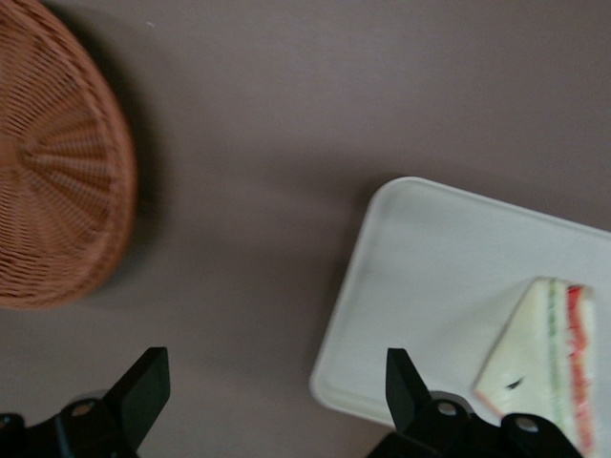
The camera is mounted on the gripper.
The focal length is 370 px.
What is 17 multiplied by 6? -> 102
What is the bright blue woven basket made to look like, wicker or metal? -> Wicker, but it's reddish-brown, not blue.
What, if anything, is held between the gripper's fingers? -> The gripper doesn't appear to be holding anything.
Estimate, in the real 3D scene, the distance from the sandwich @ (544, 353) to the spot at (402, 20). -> Approximately 34.0 cm.
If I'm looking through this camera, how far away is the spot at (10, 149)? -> Approximately 34.6 cm.
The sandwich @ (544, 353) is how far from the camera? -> Approximately 36.8 cm.
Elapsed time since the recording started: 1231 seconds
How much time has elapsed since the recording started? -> 1231 seconds have elapsed since the recording started.
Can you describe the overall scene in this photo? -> A robot's gripper with two black fingers is seen from above a plain grey-brown surface. A round woven item is partly visible at the upper left, and a pale tray with rounded corners sits at the right. On the tray is a wedge-shaped item that looks like a sandwich, with red and green stripes.
